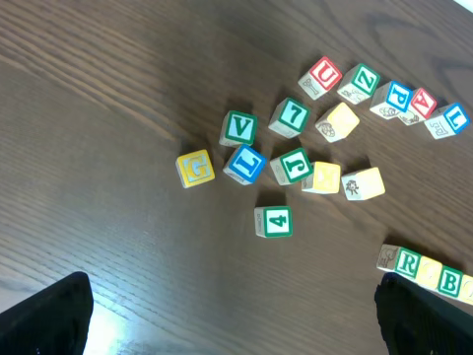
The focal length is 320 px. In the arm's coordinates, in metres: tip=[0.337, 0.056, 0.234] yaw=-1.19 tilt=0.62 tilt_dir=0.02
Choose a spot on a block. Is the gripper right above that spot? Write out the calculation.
Block: pixel (195, 172)
Where the gripper would land: (173, 237)
Error right in the image: about 0.017 m
Error up in the image: about 0.064 m
Image right, in the arm's axes = (cos(yaw), sin(yaw)) = (cos(-1.19), sin(-1.19)) = (0.372, -0.928)
Image up, in the arm's axes = (-sin(yaw), cos(yaw)) = (0.928, 0.372)
Move = error right * image right + error up * image up = 0.017 * (0.372, -0.928) + 0.064 * (0.928, 0.372) = (0.066, 0.008) m
Target = tip + move = (0.337, 0.056) + (0.066, 0.008) = (0.403, 0.064) m
Length of the move = sqrt(0.066^2 + 0.008^2) = 0.066 m
Lined up (within 0.02 m)? 0.066 >= 0.02, so no
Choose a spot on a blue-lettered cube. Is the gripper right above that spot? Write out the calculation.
Blue-lettered cube: pixel (245, 164)
Where the gripper would land: (173, 237)
Error right in the image: about 0.067 m
Error up in the image: about 0.074 m
Image right, in the arm's axes = (cos(yaw), sin(yaw)) = (cos(-1.19), sin(-1.19)) = (0.372, -0.928)
Image up, in the arm's axes = (-sin(yaw), cos(yaw)) = (0.928, 0.372)
Move = error right * image right + error up * image up = 0.067 * (0.372, -0.928) + 0.074 * (0.928, 0.372) = (0.094, -0.035) m
Target = tip + move = (0.337, 0.056) + (0.094, -0.035) = (0.431, 0.021) m
Length of the move = sqrt(0.094^2 + (-0.035)^2) = 0.100 m
Lined up (within 0.02 m)? 0.100 >= 0.02, so no
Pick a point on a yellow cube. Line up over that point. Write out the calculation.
Yellow cube: pixel (471, 287)
Where the gripper would land: (173, 237)
Error right in the image: about 0.342 m
Error up in the image: about -0.058 m
Image right, in the arm's axes = (cos(yaw), sin(yaw)) = (cos(-1.19), sin(-1.19)) = (0.372, -0.928)
Image up, in the arm's axes = (-sin(yaw), cos(yaw)) = (0.928, 0.372)
Move = error right * image right + error up * image up = 0.342 * (0.372, -0.928) + (-0.058) * (0.928, 0.372) = (0.073, -0.339) m
Target = tip + move = (0.337, 0.056) + (0.073, -0.339) = (0.410, -0.283) m
Length of the move = sqrt(0.073^2 + (-0.339)^2) = 0.347 m
Lined up to begin with (within 0.02 m)? 0.347 >= 0.02, so no
